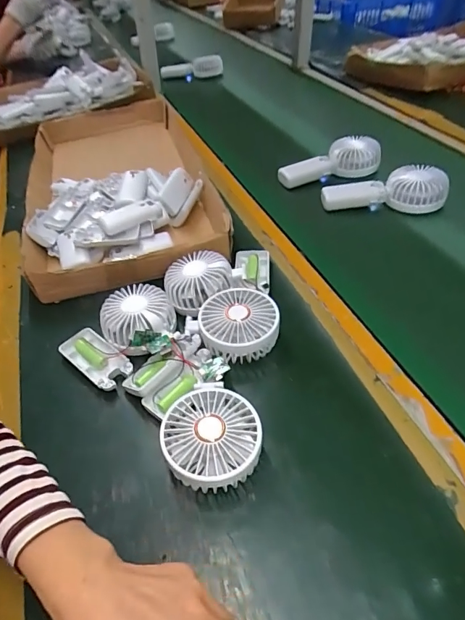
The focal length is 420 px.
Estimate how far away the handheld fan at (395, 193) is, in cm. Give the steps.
Edge pixels: (321, 190), (449, 189)
Real span ≈ 19.8 cm
Span in pixels = √((449 - 321)² + (190 - 189)²) = 128 px
Depth = focal length × real span / span in pixels = 420 × 19.8 / 128 = 65.0 cm
